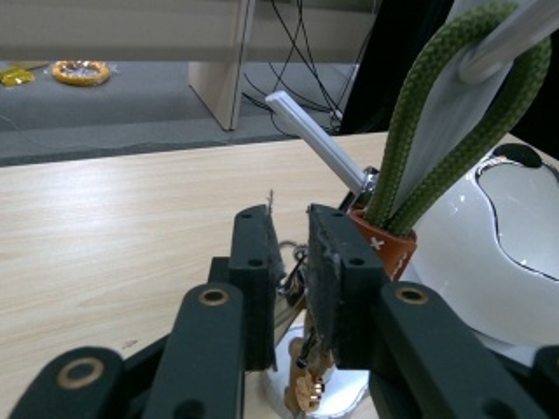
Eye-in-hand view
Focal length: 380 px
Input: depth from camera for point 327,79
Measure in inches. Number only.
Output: 84.9
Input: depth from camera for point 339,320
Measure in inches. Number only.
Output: 3.2
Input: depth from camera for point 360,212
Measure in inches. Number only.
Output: 4.6
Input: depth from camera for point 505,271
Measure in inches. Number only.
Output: 8.0
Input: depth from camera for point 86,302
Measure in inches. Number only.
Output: 9.1
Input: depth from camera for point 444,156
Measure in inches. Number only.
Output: 4.4
